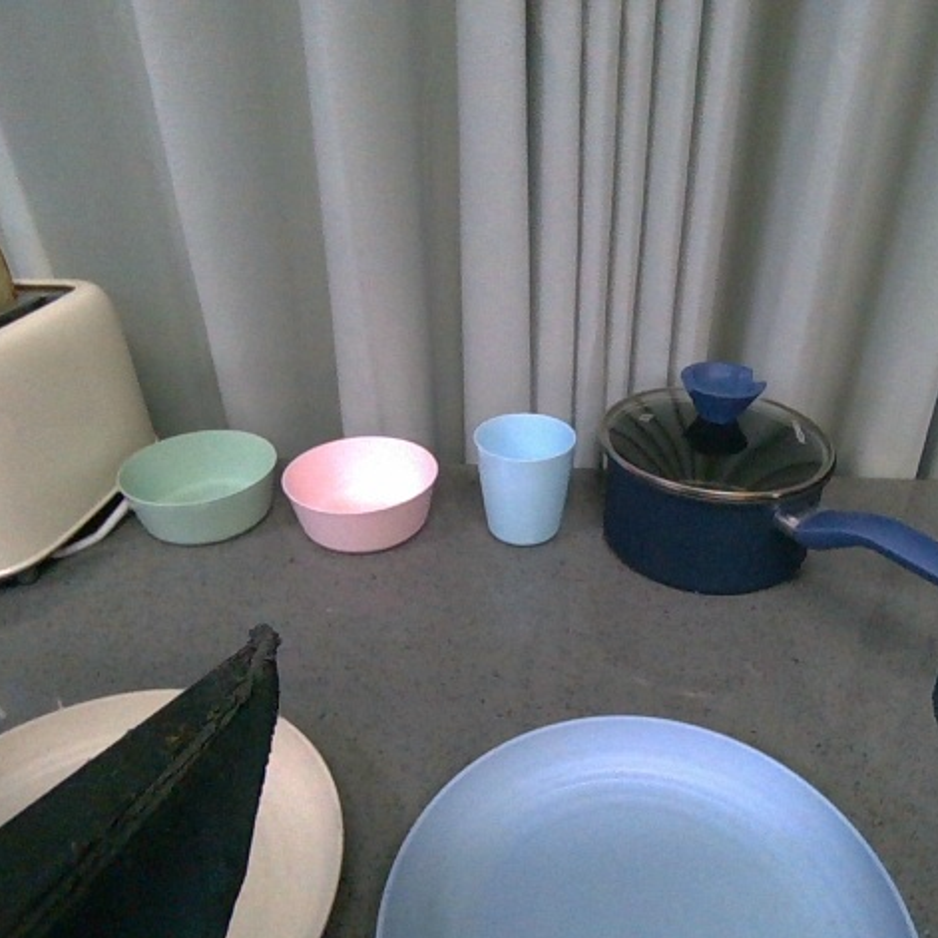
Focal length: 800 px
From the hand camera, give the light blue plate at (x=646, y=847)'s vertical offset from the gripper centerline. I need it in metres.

0.271 meters down

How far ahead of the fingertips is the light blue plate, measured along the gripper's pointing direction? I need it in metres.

roughly 0.167 meters

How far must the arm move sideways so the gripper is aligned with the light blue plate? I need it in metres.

0.044 meters to the right

